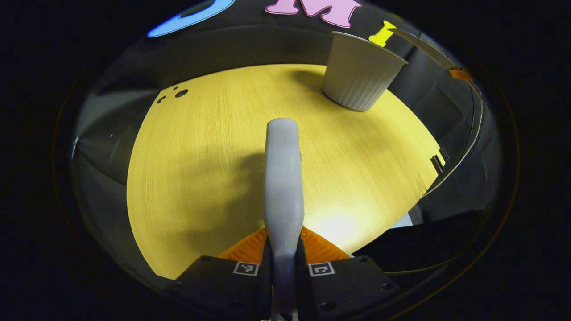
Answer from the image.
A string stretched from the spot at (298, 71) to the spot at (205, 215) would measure 60.9 cm.
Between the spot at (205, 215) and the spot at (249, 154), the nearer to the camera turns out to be the spot at (205, 215).
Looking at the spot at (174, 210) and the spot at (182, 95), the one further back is the spot at (182, 95).
